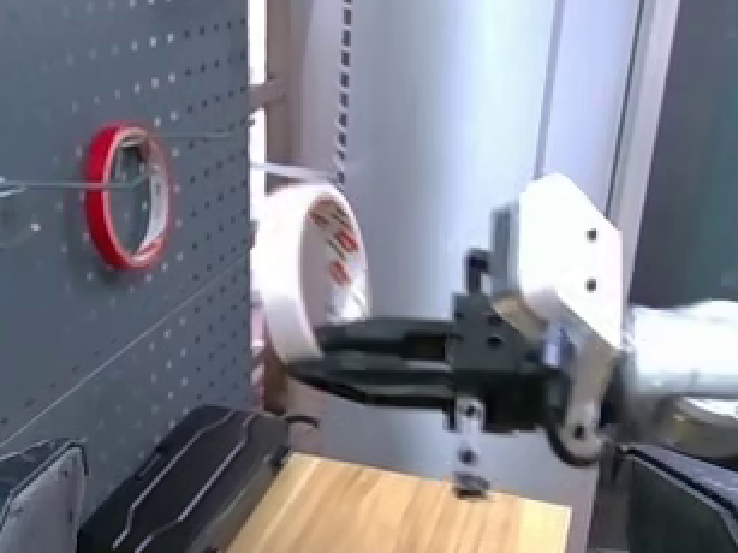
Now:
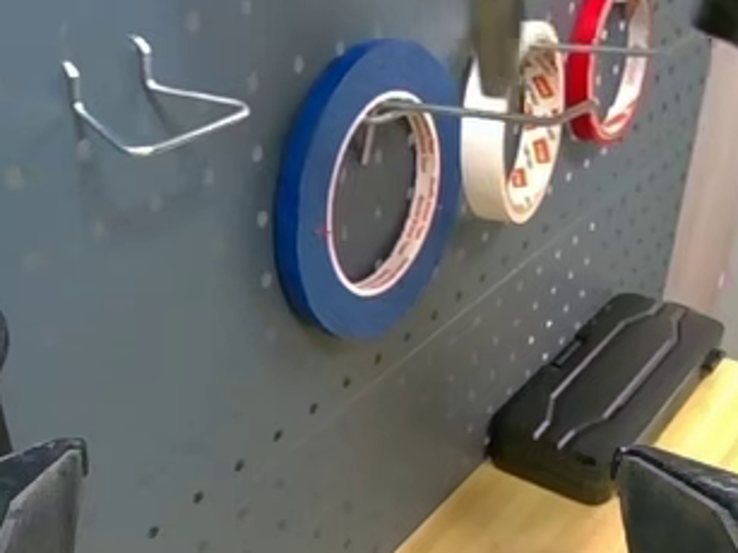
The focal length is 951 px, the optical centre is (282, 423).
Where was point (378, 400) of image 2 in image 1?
out of view
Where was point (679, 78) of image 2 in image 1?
[217, 211]
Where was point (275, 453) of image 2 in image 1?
out of view
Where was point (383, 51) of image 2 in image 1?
out of view
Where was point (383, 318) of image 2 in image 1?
out of view
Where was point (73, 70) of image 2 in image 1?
out of view
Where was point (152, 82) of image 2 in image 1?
out of view
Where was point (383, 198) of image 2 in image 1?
out of view
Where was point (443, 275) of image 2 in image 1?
out of view
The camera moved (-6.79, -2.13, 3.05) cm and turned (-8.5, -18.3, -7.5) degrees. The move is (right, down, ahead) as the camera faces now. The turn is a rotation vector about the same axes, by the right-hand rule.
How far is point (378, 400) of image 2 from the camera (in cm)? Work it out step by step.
Match in image 1: out of view, so can't triangulate
Depth by eye ≈ 45.6 cm
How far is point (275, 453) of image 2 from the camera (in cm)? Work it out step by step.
Match in image 1: out of view, so can't triangulate
Depth by eye ≈ 40.1 cm
